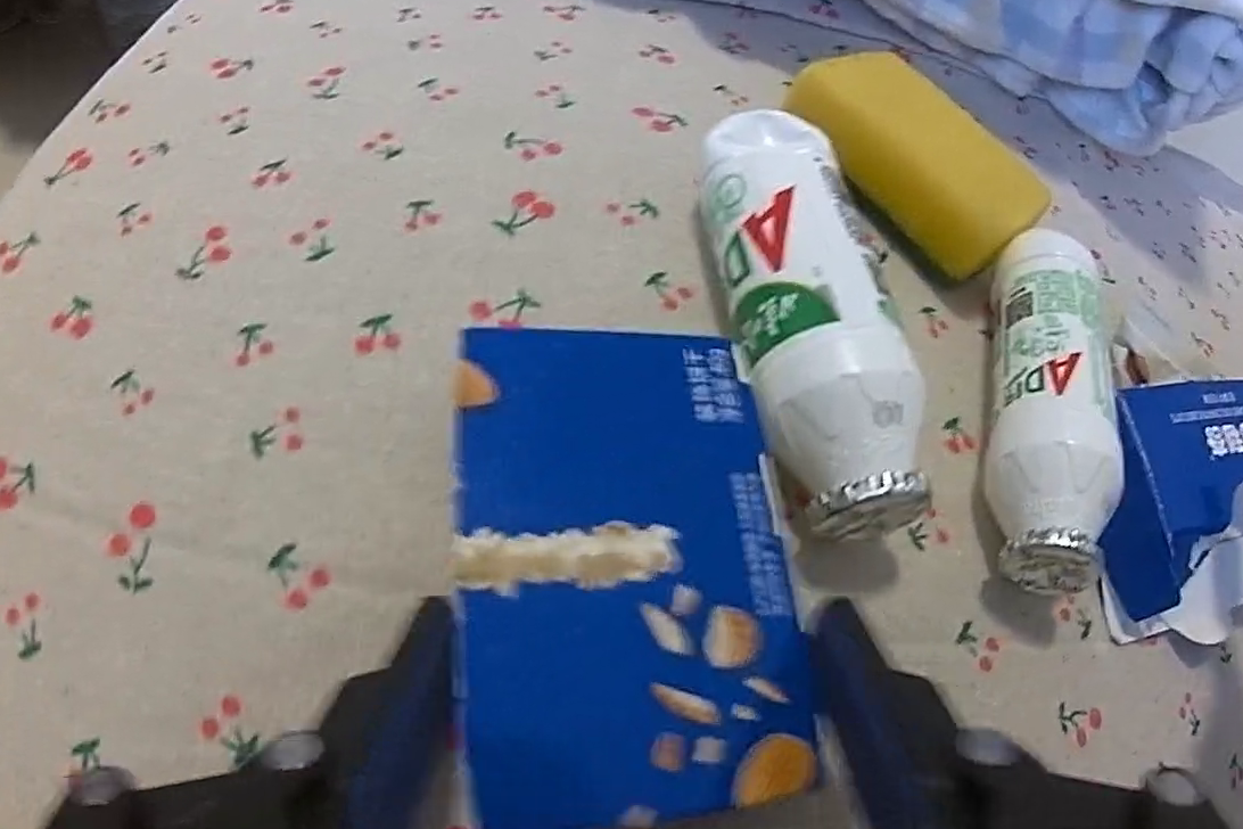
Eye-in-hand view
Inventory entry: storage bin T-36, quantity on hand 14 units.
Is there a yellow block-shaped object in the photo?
Yes, a yellow block-shaped object is present in the photo.
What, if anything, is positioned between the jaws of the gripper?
A blue box with pictures of nut-like pieces on it is positioned between the jaws of the gripper.
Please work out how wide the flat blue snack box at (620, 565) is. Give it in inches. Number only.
2.2
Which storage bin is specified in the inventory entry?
The inventory entry specifies storage bin T-36.
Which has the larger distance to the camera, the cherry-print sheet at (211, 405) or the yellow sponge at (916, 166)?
yellow sponge
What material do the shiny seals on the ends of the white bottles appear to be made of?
The seals appear to be made of silver metallic foil.
